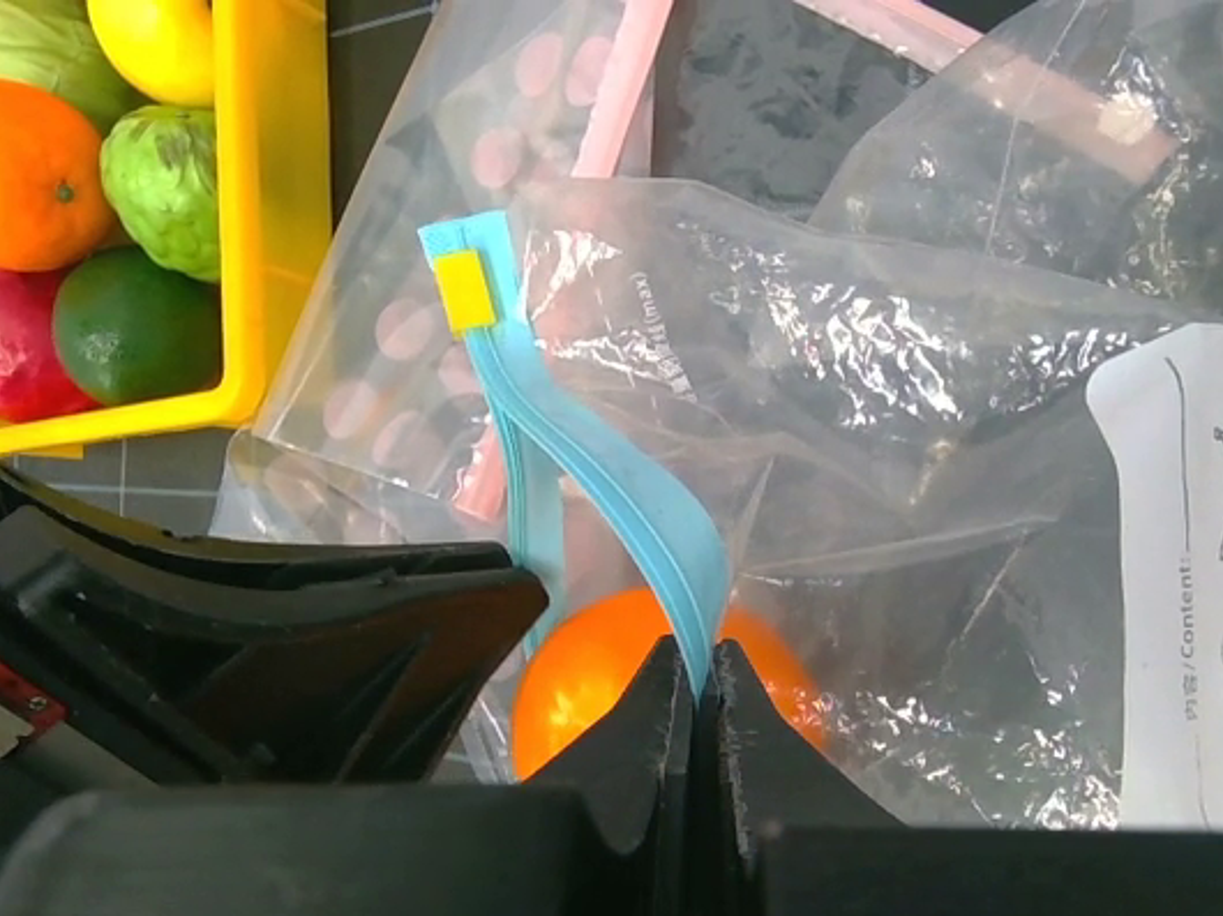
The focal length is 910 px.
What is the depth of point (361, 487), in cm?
38.5
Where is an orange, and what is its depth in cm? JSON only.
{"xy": [42, 213], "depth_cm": 36.4}
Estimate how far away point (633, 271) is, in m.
0.33
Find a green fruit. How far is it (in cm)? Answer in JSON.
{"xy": [160, 155], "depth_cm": 35.3}
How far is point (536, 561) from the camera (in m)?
0.23
